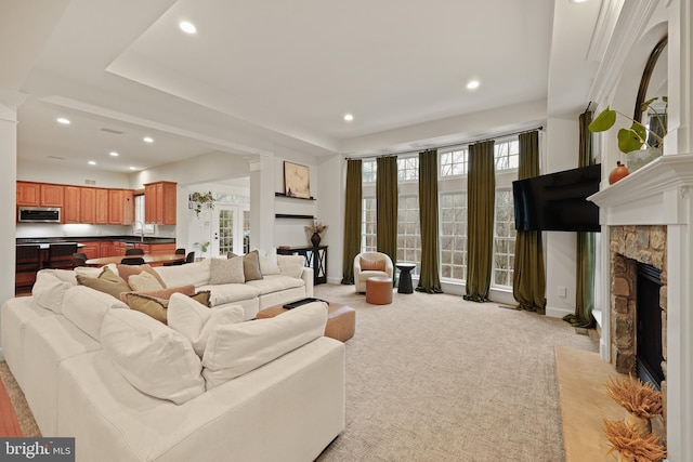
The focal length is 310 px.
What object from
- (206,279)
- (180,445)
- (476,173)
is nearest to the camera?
(180,445)

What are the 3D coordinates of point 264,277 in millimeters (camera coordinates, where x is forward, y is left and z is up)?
(4695, 1250, -712)

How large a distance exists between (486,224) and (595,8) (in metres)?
3.31

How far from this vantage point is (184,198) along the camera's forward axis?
7707mm

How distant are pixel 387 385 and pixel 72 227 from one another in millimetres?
9723

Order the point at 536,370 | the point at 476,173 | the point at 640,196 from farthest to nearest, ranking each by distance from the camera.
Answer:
the point at 476,173 → the point at 536,370 → the point at 640,196

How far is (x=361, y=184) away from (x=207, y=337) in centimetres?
533

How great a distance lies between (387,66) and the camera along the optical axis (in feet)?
11.5

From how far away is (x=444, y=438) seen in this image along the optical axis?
187cm

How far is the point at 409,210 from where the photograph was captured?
622cm

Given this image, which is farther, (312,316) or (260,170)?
(260,170)

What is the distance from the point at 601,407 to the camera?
1834 mm

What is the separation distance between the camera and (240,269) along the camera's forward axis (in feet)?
14.0

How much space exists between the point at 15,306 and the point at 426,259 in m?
5.34

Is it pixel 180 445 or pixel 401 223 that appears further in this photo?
pixel 401 223

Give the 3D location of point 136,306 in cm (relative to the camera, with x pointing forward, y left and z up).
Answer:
(184, 126, -46)

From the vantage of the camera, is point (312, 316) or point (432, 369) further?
point (432, 369)

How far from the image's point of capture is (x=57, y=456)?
1384mm

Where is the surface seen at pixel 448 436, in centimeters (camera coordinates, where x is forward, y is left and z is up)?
(189, -63, -127)

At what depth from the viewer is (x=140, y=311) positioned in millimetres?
1819

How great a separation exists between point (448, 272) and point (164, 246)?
672 centimetres

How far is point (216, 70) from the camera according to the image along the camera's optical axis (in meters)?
3.52

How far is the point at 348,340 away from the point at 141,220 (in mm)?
8009
